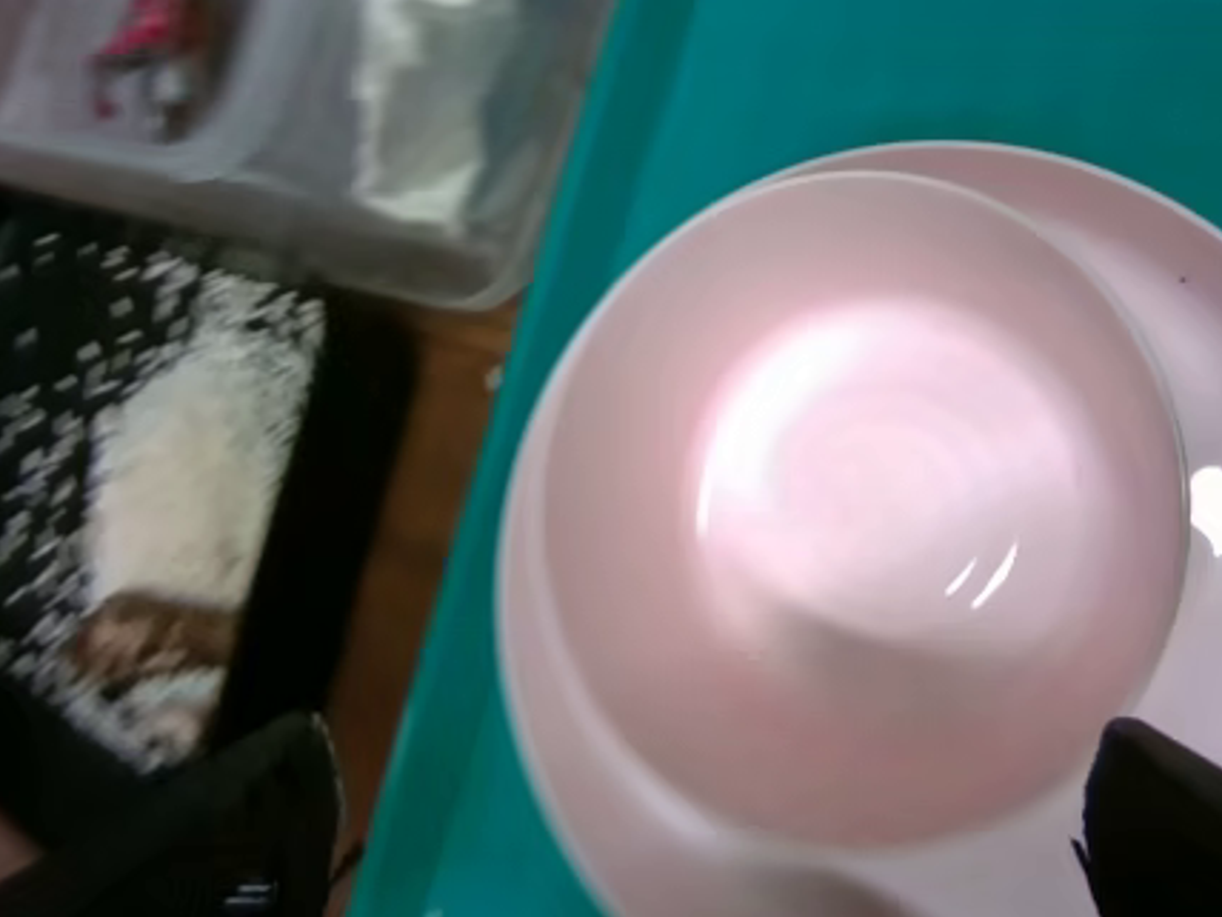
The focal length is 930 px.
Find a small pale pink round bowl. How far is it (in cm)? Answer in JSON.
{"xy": [860, 484], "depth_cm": 20.8}
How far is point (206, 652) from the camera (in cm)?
29.1
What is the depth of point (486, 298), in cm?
26.5
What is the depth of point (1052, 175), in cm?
18.3
